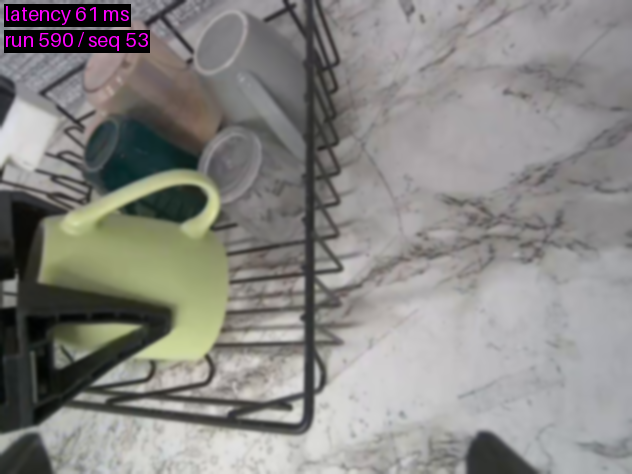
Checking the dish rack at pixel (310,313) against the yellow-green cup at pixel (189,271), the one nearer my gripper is the dish rack.
